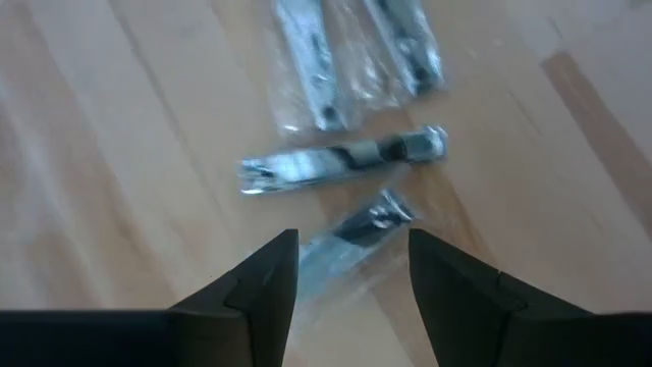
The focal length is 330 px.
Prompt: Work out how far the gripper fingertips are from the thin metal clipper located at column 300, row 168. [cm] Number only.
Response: 3.7

